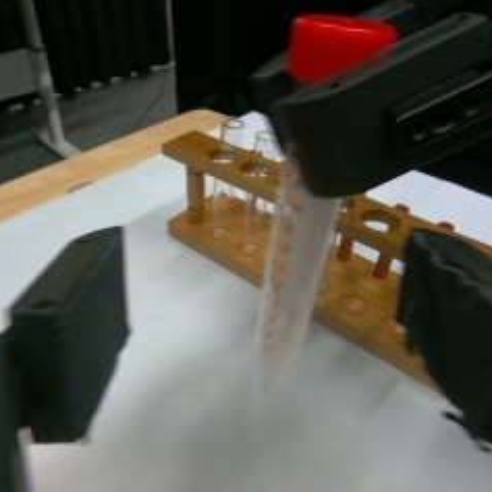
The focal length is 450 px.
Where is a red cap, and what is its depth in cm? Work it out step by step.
Pixel: (337, 40)
Opposite edges: (289, 48), (383, 48)
Size in the image = 383 - 289 = 94 px
Physical size ≈ 1.9 cm
Depth = focal length * physical size / size in the image = 450 * 1.9 / 94 = 9.1 cm
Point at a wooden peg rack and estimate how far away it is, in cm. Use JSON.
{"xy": [356, 308], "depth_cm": 30.3}
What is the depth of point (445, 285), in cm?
8.5
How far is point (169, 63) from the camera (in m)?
2.637
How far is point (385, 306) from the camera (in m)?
0.305
